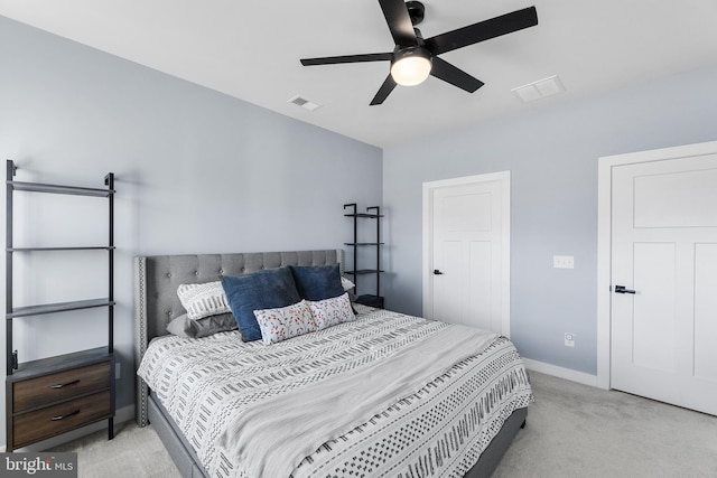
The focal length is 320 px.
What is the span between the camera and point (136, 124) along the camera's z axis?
244cm

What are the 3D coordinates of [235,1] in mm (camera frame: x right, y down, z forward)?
(-695, -1345, 1807)

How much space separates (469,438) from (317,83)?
271 centimetres

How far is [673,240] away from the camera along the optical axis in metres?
2.58

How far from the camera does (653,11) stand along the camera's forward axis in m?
1.87

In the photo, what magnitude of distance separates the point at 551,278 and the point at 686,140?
1.50 meters

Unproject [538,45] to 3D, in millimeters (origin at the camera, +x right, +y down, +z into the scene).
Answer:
(1229, -1325, 2180)

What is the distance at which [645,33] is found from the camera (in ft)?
6.75

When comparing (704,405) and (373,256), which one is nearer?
(704,405)

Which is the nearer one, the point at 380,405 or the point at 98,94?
the point at 380,405

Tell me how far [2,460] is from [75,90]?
226 cm

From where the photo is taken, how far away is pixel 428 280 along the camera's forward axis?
416 centimetres

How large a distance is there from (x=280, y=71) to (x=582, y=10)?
2029 millimetres

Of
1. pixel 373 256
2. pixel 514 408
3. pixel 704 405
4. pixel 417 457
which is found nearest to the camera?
pixel 417 457

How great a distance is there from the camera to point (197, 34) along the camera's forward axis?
209cm

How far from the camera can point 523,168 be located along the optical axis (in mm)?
3363

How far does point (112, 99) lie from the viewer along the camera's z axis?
2338mm

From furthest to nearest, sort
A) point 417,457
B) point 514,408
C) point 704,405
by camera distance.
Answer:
1. point 704,405
2. point 514,408
3. point 417,457

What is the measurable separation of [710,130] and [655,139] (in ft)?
1.01

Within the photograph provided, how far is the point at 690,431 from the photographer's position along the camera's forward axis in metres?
2.25

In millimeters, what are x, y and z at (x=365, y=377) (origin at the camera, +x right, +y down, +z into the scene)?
(37, 703, 1614)

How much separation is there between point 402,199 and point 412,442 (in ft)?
11.4

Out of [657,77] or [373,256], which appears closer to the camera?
[657,77]
